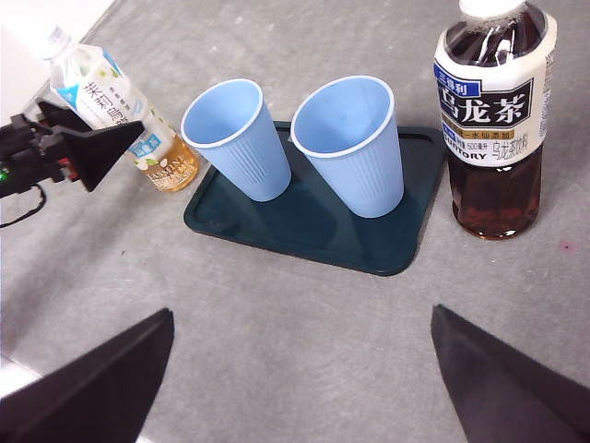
width across the blue cup at [228, 125]	7 cm
the bottle at [492, 57]–the blue cup at [228, 125] distance	27 cm
the blue cup at [228, 125] measured length	12 cm
larger camera distance the bottle at [492, 57] or the tray at [306, 223]	The tray
